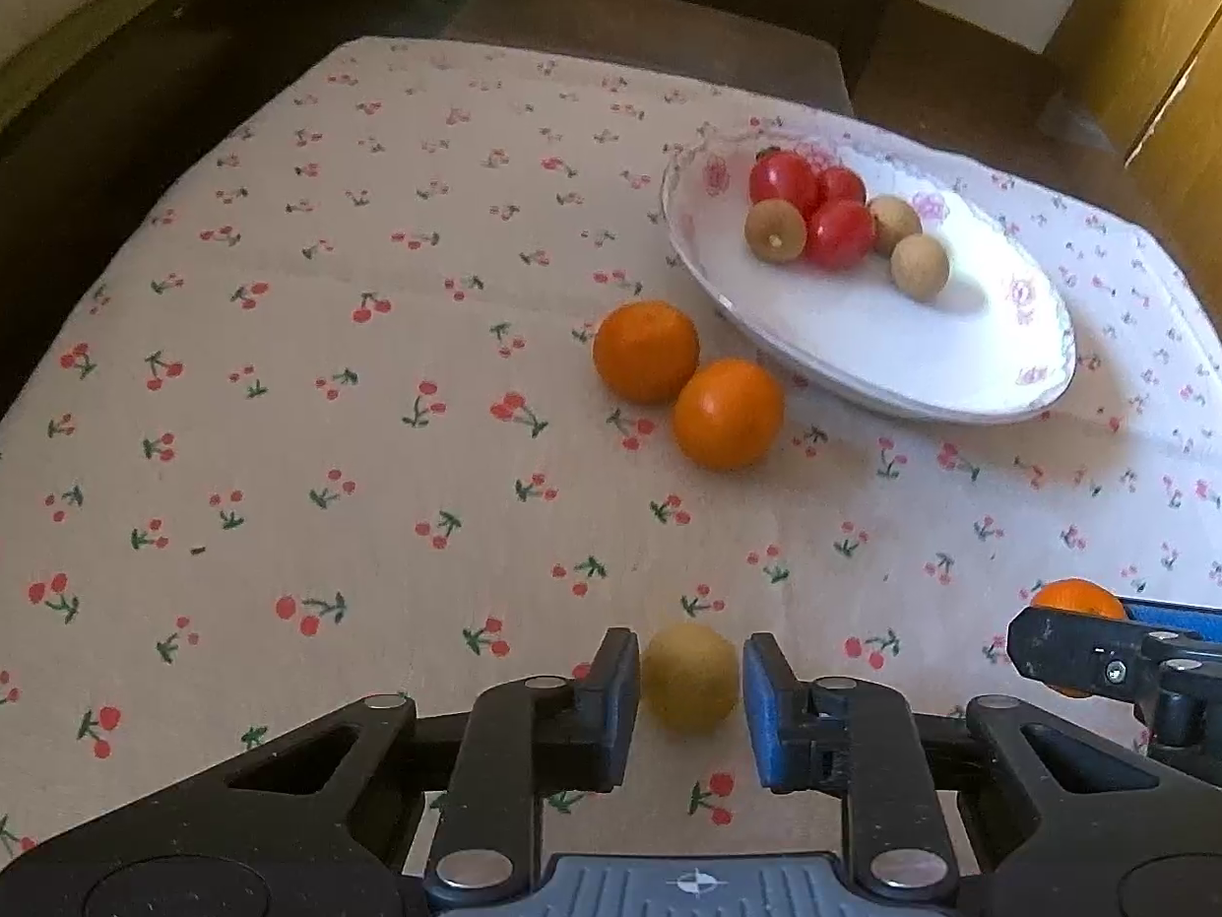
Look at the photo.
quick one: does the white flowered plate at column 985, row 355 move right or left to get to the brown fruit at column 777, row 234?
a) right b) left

b

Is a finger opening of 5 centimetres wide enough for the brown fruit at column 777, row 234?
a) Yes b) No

a

